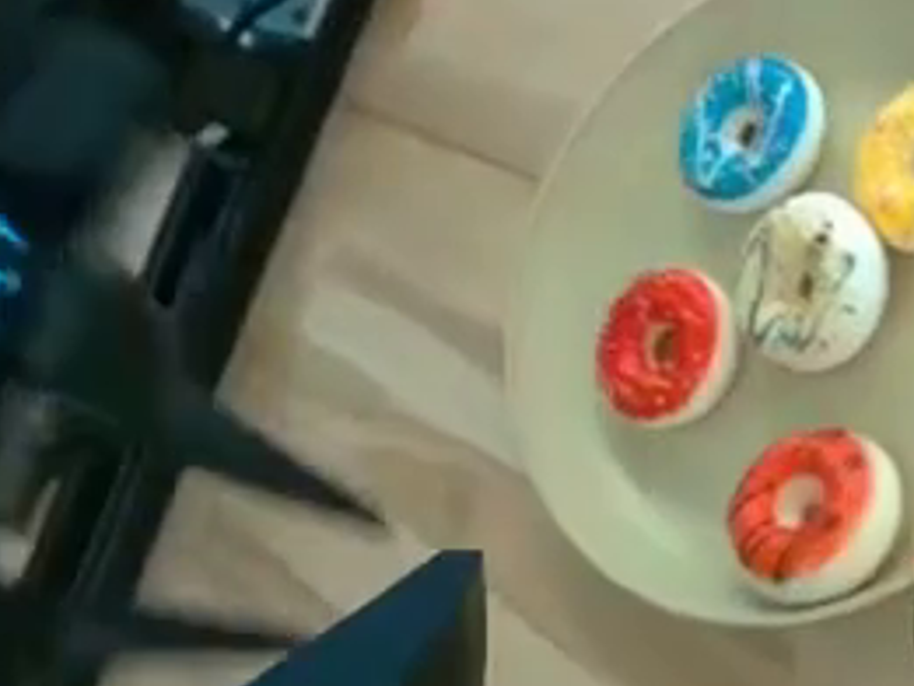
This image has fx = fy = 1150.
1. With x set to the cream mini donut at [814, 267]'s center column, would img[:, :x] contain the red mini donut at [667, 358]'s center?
Yes.
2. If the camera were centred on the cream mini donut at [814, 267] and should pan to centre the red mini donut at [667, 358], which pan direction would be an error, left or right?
Right.
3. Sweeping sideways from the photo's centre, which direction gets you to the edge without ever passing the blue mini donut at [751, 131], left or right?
Left.
